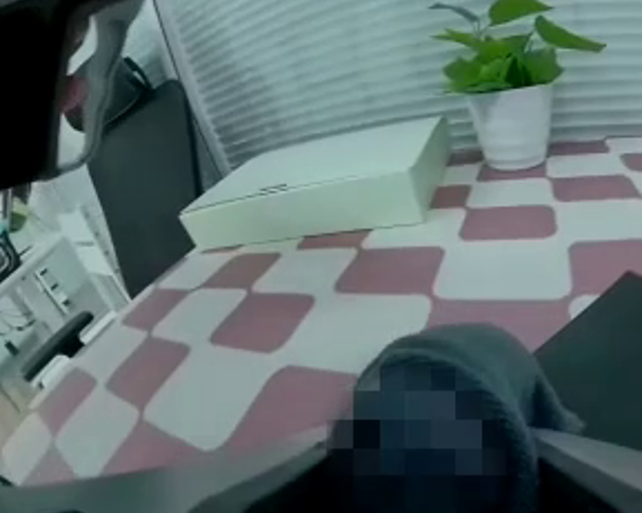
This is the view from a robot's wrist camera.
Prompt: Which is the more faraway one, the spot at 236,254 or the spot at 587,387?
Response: The spot at 236,254

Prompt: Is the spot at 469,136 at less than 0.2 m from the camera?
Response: No

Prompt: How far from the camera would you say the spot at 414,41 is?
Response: 0.46 m

